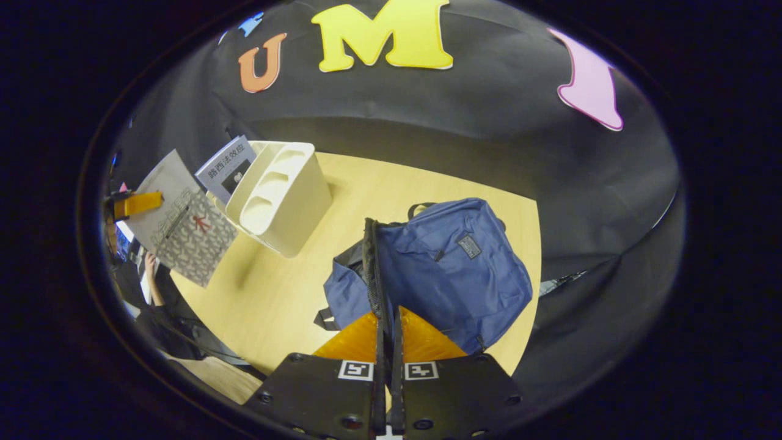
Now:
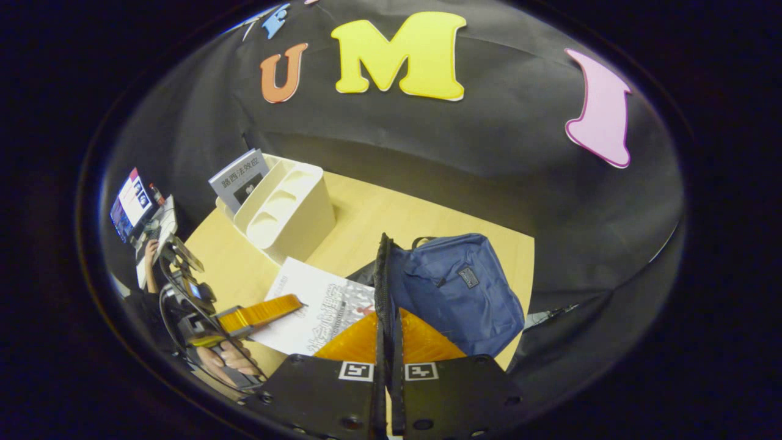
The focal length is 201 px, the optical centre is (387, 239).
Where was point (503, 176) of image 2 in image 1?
[499, 140]
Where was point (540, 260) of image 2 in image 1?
[544, 223]
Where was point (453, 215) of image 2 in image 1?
[451, 181]
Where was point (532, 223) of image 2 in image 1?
[533, 186]
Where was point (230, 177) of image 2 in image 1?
[216, 167]
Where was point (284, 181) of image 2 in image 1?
[274, 162]
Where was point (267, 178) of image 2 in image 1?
[256, 163]
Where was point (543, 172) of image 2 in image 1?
[540, 134]
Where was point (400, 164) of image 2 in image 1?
[392, 134]
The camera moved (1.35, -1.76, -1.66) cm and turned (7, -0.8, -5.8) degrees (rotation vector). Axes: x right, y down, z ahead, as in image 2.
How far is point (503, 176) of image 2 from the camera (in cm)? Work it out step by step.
Same point in image 1: (499, 140)
Lens distortion: too large to triangulate
Estimated depth ≈ 40.3 cm
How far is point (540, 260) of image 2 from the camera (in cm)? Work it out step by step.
Same point in image 1: (544, 223)
Lens distortion: too large to triangulate
Estimated depth ≈ 48.3 cm
